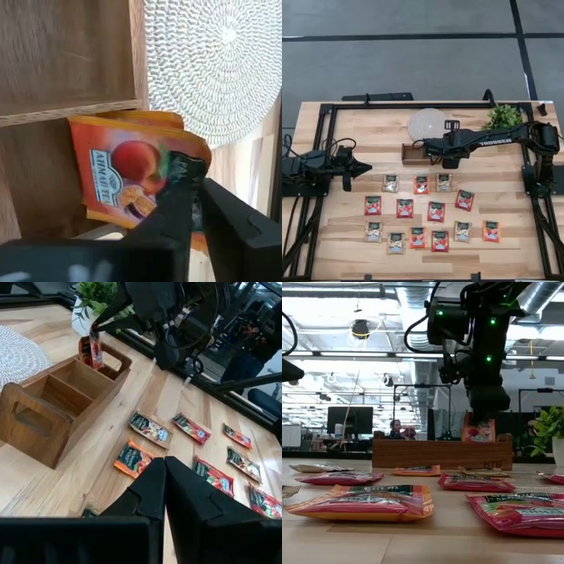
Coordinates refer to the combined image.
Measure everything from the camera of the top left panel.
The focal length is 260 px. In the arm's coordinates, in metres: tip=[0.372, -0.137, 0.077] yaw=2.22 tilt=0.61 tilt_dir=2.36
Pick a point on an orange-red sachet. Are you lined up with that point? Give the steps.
Orange-red sachet: at (128, 174)
Where the gripper would land if lowered straight down: (116, 140)
Gap right in the image ~ -0.017 m (as if seen from straight overhead; perspective puts the point's pixel right of the landing spot)
Gap up in the image ~ -0.001 m
Image right, in the arm's axes = (cos(yaw), sin(yaw)) = (cos(2.22), sin(2.22)) = (-0.605, 0.797)
Image up, in the arm's axes = (-sin(yaw), cos(yaw)) = (-0.797, -0.605)
Move = gap right * image right + gap up * image up = -0.017 * (-0.605, 0.797) + (-0.001) * (-0.797, -0.605) = (0.011, -0.013) m
Goal = tip + move = (0.372, -0.137) + (0.011, -0.013) = (0.383, -0.150) m
Length of the move = sqrt(0.011**2 + (-0.013)**2) = 0.017 m
Lined up (within 0.02 m)? 0.017 < 0.02, so yes
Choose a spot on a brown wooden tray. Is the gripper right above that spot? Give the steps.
Brown wooden tray: at (37, 70)
Where the gripper would land if lowered straight down: (116, 140)
Gap right in the image ~ -0.044 m
Gap up in the image ~ 0.047 m
Image right, in the arm's axes = (cos(yaw), sin(yaw)) = (cos(2.22), sin(2.22)) = (-0.605, 0.797)
Image up, in the arm's axes = (-sin(yaw), cos(yaw)) = (-0.797, -0.605)
Move = gap right * image right + gap up * image up = -0.044 * (-0.605, 0.797) + 0.047 * (-0.797, -0.605) = (-0.011, -0.064) m
Goal = tip + move = (0.372, -0.137) + (-0.011, -0.064) = (0.361, -0.201) m
Length of the move = sqrt((-0.011)**2 + (-0.064)**2) = 0.065 m
Lined up (within 0.02 m)? 0.065 >= 0.02, so no
